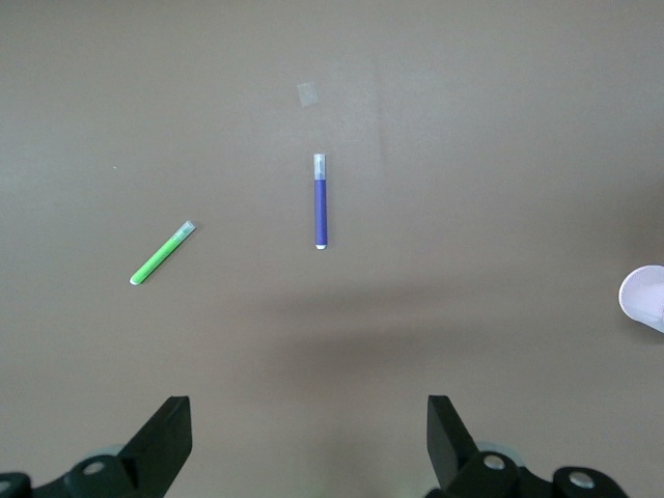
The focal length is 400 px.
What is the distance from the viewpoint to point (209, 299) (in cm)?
60.4

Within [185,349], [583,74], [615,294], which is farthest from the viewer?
[185,349]

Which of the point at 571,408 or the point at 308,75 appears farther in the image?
the point at 571,408

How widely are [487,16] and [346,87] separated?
201 mm

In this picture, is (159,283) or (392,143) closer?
(392,143)

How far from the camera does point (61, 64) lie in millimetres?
570

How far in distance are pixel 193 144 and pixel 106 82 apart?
153mm

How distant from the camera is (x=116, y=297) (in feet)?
2.022

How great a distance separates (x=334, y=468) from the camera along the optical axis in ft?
2.057

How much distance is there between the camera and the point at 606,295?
1.813ft

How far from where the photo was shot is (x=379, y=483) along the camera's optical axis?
62.4 centimetres

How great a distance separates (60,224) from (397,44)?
1.830ft

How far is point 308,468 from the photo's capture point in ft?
2.071

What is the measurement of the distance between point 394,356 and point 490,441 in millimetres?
194

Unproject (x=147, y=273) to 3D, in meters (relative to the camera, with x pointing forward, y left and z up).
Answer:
(0.599, 0.280, -0.030)

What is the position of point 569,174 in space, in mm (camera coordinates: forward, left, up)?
(534, -313, 105)

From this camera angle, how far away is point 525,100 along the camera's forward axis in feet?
1.724
